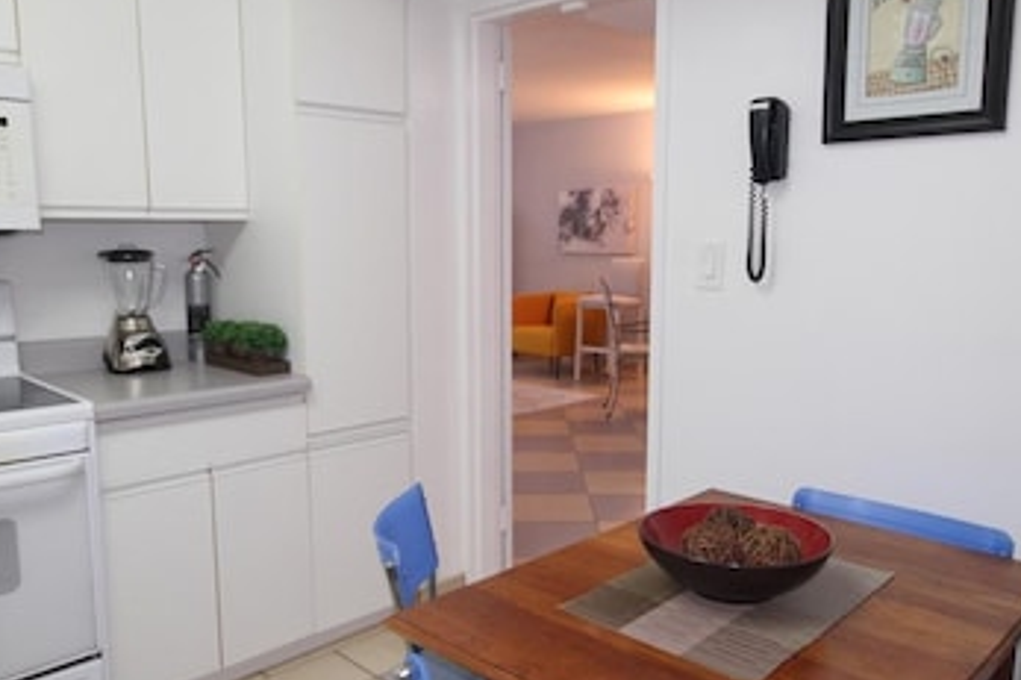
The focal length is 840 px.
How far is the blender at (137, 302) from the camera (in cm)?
263.7
